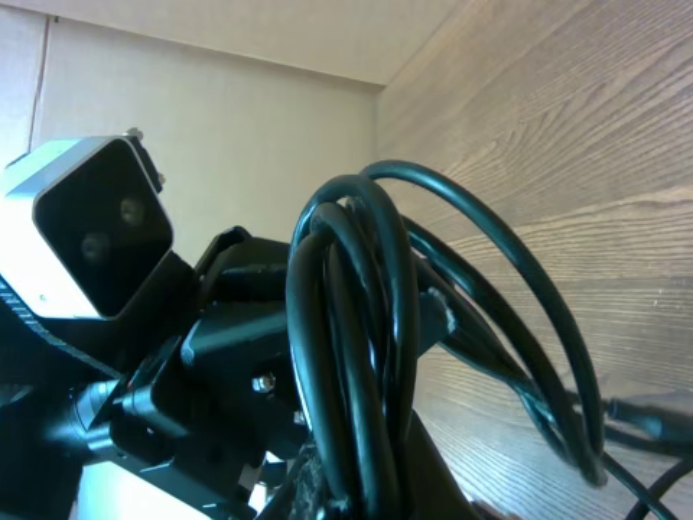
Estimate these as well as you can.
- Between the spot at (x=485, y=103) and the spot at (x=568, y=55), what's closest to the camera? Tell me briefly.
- Pretty sure it's the spot at (x=568, y=55).
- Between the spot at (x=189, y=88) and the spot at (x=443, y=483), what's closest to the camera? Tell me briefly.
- Pretty sure it's the spot at (x=443, y=483).
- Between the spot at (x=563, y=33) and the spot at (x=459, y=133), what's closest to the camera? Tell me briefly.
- Pretty sure it's the spot at (x=563, y=33).
